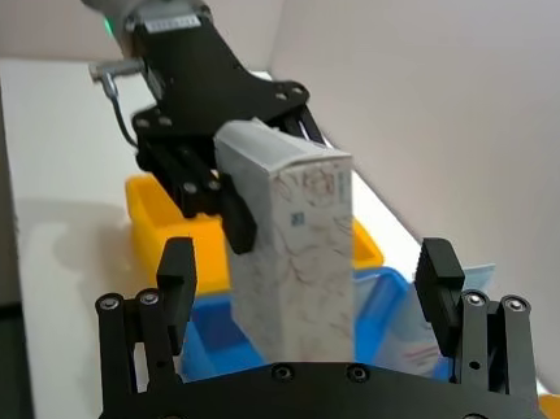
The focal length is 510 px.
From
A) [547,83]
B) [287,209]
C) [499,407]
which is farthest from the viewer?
[547,83]

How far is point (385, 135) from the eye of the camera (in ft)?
2.642

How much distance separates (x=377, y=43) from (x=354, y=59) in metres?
0.065

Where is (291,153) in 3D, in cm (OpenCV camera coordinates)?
(0.5, -2.2, 20.2)

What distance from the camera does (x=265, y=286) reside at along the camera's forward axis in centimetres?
21.8

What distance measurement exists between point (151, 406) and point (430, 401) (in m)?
0.065

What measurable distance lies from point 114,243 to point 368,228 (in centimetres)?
34.9

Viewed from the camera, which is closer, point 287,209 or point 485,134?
point 287,209

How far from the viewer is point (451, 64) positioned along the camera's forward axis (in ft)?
2.195

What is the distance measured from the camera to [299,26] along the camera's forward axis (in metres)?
1.050

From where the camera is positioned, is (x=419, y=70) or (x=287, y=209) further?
(x=419, y=70)

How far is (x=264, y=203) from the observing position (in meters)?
0.203

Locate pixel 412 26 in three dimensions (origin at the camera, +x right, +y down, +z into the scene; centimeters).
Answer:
(18.7, -25.8, 73.4)

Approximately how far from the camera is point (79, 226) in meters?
0.587

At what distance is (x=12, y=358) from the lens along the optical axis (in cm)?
117.4

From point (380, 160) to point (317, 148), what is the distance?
2.066 ft

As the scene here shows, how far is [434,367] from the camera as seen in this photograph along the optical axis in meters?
0.406

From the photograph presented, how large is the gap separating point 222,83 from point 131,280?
0.328m

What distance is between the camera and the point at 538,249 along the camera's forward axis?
557 mm

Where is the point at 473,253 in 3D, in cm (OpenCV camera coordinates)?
(24.5, 5.6, 64.5)

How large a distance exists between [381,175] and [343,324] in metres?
0.614

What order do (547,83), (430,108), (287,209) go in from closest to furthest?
(287,209), (547,83), (430,108)

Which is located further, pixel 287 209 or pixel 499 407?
pixel 287 209
